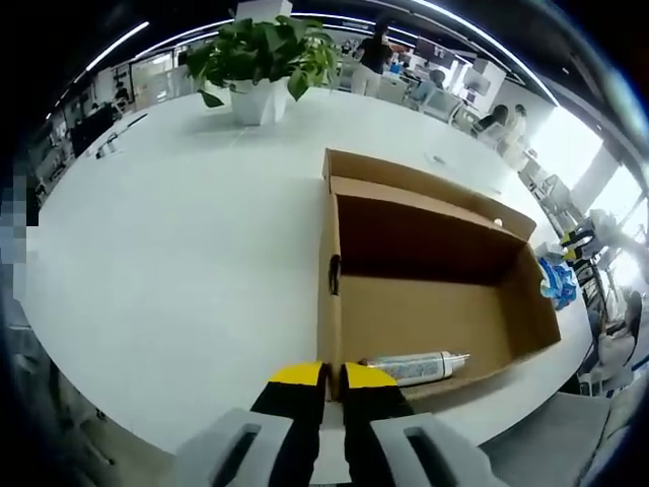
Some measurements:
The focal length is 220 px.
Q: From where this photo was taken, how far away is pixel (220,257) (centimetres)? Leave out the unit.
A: 22.2
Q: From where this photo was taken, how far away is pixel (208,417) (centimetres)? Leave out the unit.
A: 13.3
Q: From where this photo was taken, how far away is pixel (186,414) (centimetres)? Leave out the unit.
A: 12.8
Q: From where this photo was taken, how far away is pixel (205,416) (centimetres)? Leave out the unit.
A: 13.3
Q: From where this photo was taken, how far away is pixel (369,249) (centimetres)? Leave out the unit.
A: 21.5
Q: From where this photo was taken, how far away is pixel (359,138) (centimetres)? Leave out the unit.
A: 44.4
